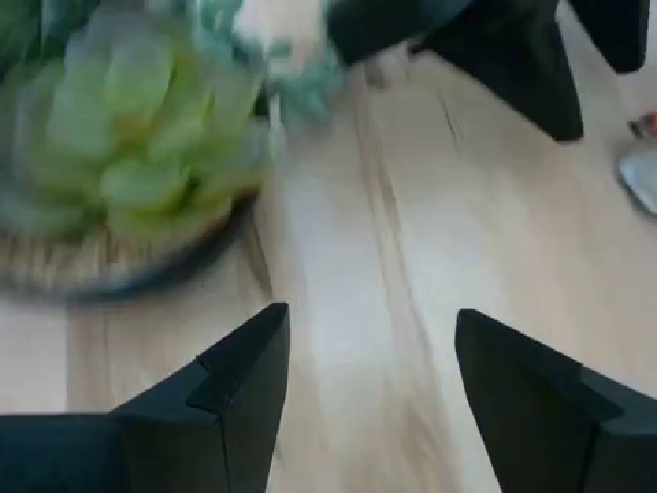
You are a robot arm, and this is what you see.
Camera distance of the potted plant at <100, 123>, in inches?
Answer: approx. 4 inches
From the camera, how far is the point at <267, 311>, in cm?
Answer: approx. 10 centimetres
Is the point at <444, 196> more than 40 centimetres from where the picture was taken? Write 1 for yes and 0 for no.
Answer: 0
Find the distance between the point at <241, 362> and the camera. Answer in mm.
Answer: approx. 73 millimetres
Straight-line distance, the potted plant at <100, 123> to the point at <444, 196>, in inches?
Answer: approx. 6 inches
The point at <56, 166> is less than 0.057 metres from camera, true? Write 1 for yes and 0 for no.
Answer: 0
